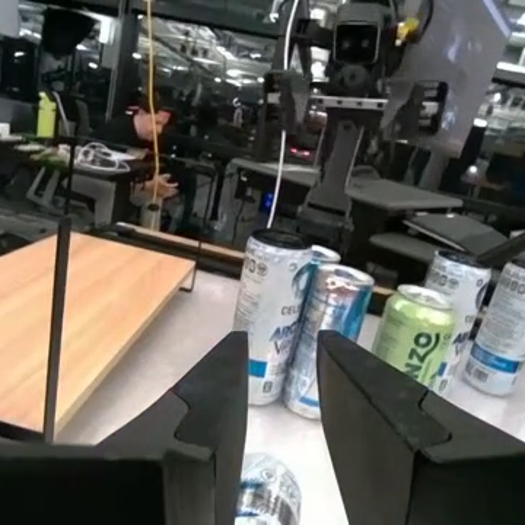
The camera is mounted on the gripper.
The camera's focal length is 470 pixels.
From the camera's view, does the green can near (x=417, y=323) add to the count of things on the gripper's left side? no
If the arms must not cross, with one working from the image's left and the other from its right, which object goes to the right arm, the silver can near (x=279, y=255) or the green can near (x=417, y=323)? the green can
